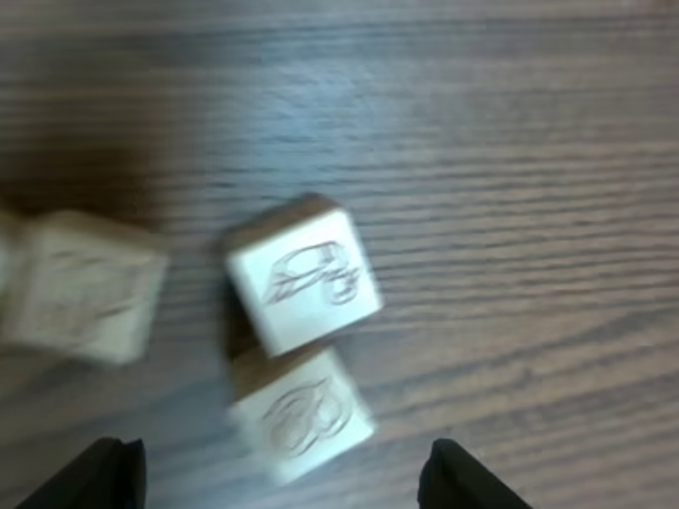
If the arm must approach the white cube near (299, 411) from the side without crossing over the pale wooden cube near (95, 262) in the image, should it come from the right or left?
=> right
Suppose the wrist-camera picture is spun 180 degrees. Of the white cube near (299, 411) or the pale wooden cube near (95, 262), which ends up closer to the image's bottom?
=> the pale wooden cube
Suppose the pale wooden cube near (95, 262) stays put and the white cube near (299, 411) is blown toward it. Would the white cube near (299, 411) drift to the right in the photo?
=> no
